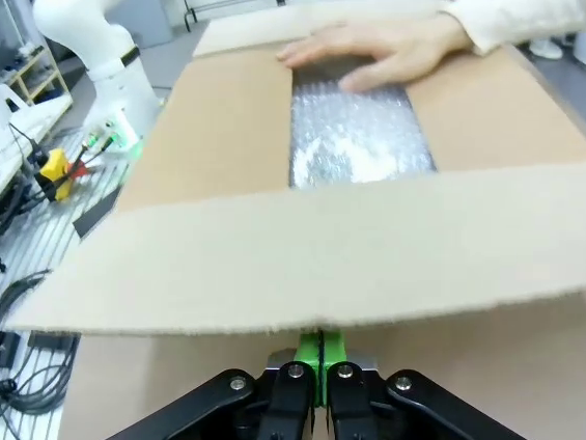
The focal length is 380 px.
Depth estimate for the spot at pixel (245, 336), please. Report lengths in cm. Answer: 28.0 cm
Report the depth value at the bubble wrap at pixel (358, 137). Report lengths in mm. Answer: 262 mm
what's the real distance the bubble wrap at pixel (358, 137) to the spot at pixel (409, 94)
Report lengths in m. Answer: 0.071 m
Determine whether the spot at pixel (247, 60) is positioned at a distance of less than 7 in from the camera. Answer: no
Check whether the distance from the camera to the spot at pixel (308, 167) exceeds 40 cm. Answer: no
